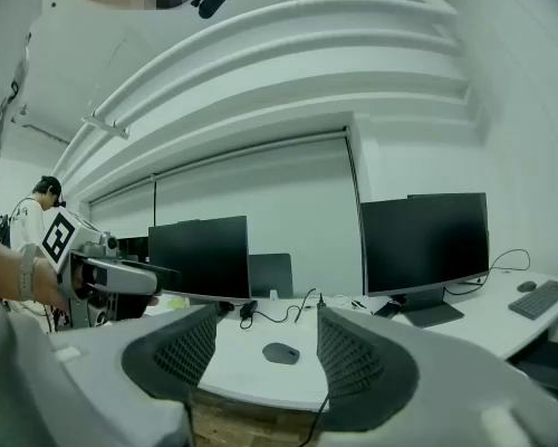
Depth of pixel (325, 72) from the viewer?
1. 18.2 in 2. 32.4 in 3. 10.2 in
2.

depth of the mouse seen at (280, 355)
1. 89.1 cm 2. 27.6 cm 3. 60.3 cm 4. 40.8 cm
4.

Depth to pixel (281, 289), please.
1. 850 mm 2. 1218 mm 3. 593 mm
1.

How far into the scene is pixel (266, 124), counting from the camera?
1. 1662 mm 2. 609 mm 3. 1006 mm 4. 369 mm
3.

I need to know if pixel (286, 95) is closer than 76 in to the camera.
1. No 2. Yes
2.

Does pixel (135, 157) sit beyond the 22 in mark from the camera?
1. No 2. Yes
2.

